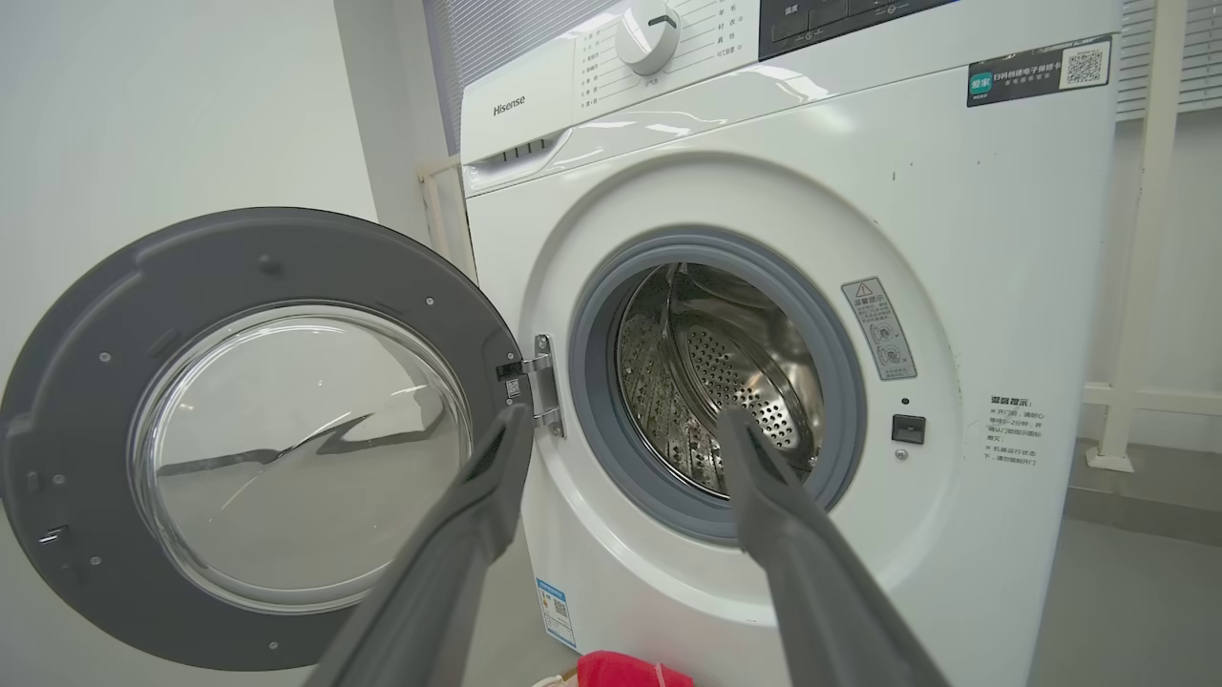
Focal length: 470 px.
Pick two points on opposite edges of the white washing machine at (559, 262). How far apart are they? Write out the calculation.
True size ≈ 79.4 cm
Endpoints: (559, 36), (559, 640)
Size in the image = 640 - 36 = 604 px
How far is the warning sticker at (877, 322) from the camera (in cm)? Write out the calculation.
True size ≈ 7.9 cm
Endpoints: (859, 281), (902, 378)
Size in the image = √((902 - 859)² + (378 - 281)²) = 106 px
Distance from the camera = focal length × true size / size in the image = 470 × 7.9 / 106 = 35.0 cm
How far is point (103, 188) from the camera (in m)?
1.232
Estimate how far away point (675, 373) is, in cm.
86.0
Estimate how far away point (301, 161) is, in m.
1.470
